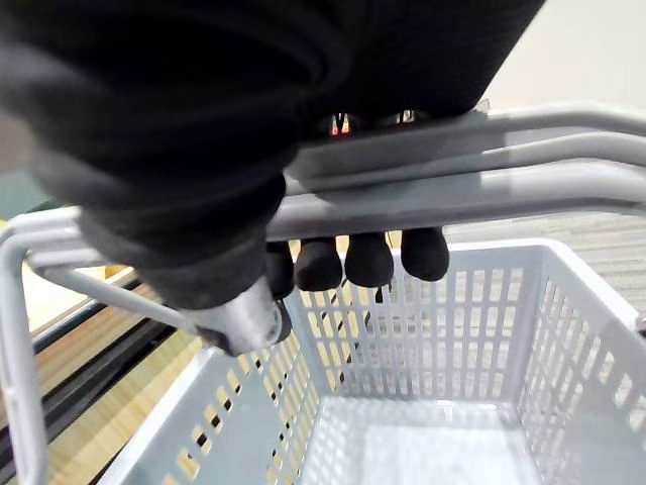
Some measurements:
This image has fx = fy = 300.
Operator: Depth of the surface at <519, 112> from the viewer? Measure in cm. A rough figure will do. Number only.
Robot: 7
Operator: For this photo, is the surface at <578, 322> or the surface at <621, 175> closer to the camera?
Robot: surface at <621, 175>
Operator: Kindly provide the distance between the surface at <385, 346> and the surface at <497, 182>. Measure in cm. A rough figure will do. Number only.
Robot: 28
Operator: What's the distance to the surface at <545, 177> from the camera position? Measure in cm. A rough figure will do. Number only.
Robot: 7
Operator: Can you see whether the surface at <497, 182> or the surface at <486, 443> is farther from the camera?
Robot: surface at <486, 443>
